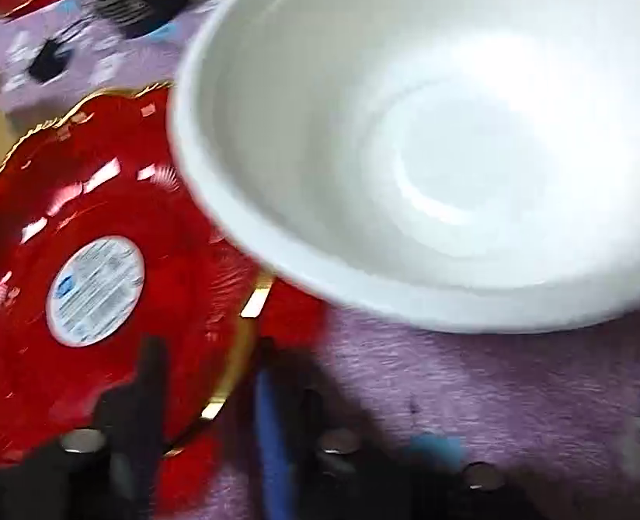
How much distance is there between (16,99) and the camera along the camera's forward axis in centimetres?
26.8

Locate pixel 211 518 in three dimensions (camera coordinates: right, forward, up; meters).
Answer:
(-0.025, 0.110, -0.068)

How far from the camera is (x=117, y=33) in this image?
0.261 meters

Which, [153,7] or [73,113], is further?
[153,7]

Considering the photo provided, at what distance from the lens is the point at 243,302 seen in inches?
5.38

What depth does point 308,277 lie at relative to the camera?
79 mm

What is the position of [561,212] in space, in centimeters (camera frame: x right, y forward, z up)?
(7.0, 12.5, 1.2)

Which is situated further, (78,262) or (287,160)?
(78,262)

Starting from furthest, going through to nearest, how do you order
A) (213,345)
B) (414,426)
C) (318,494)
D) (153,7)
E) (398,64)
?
(153,7) > (398,64) > (213,345) > (414,426) > (318,494)

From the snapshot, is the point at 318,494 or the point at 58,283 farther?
the point at 58,283

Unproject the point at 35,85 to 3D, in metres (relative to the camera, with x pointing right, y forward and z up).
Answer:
(-0.190, 0.268, 0.120)

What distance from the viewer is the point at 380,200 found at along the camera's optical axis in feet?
0.470

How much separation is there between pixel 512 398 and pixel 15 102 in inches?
12.94

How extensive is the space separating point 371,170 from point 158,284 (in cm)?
7.9

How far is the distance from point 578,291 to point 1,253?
20.6cm

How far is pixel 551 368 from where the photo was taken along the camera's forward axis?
0.108 meters

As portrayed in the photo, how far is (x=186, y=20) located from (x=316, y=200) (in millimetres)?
175

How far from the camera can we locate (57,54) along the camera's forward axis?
264mm

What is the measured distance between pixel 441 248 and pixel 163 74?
16.6 centimetres

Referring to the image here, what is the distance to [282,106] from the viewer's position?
13.8cm

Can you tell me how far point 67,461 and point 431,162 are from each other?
12.7 centimetres

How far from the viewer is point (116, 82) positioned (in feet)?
0.753

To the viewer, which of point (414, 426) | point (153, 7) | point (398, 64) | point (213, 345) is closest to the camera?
point (414, 426)
